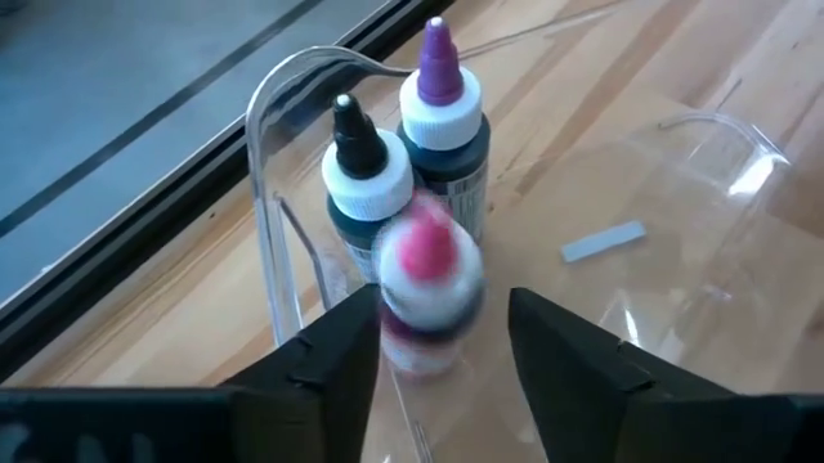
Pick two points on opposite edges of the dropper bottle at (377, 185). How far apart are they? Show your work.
Real span: about 2.4 cm
Opposite edges: (327, 190), (412, 183)
Span in the image = sqrt((412 - 327)^2 + (190 - 183)^2) = 85 px
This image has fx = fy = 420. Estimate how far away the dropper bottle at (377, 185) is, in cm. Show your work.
Depth = focal length * real span / span in the image = 420 * 2.4 / 85 = 11.9 cm
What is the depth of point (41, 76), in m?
1.70
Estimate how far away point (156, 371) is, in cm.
20.6
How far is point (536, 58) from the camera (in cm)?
27.0
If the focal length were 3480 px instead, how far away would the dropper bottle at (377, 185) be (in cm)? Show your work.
Depth = focal length * real span / span in the image = 3480 * 2.4 / 85 = 98.3 cm
